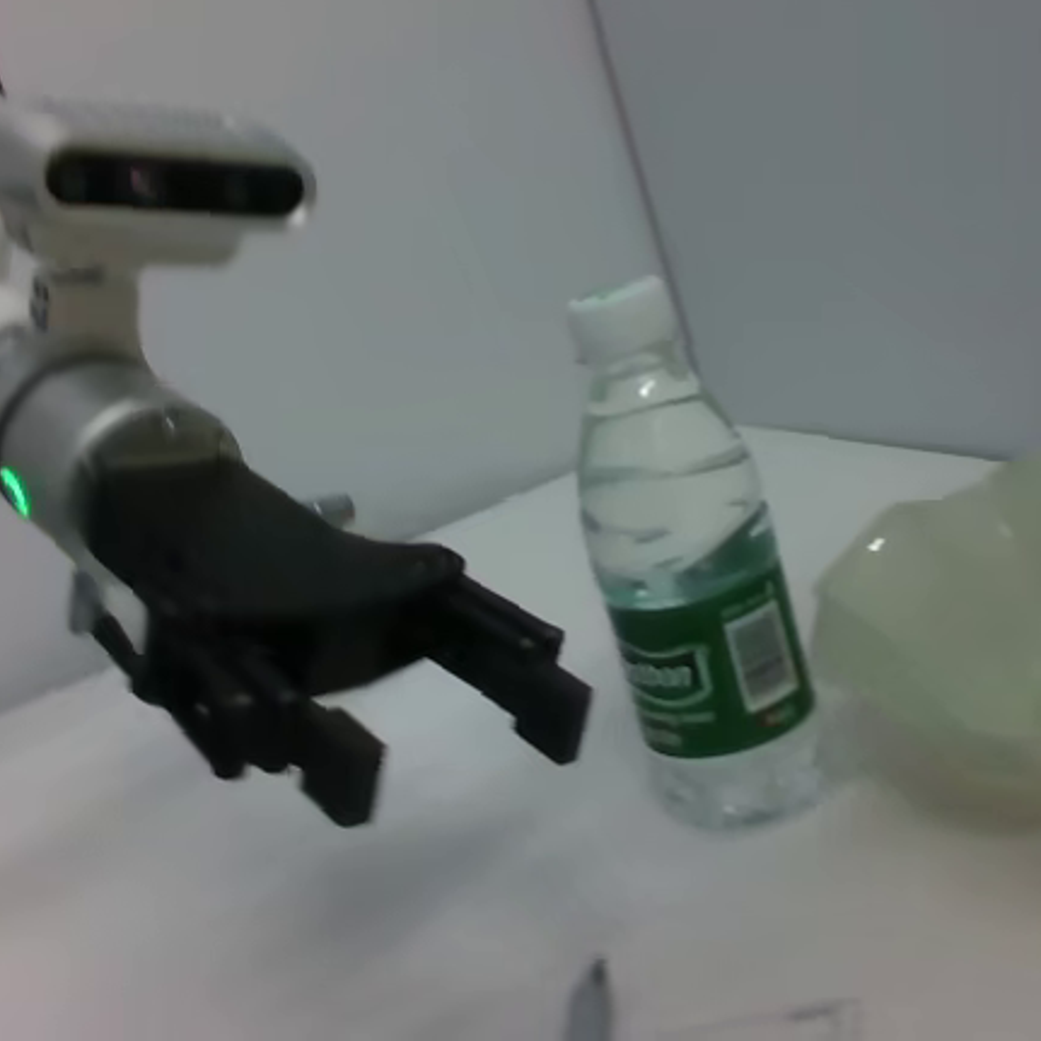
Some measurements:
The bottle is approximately 5.8 centimetres in width.
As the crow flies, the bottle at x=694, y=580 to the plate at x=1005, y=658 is 14.0 centimetres.
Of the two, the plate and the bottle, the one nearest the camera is the bottle.
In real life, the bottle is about 17.6 centimetres long.
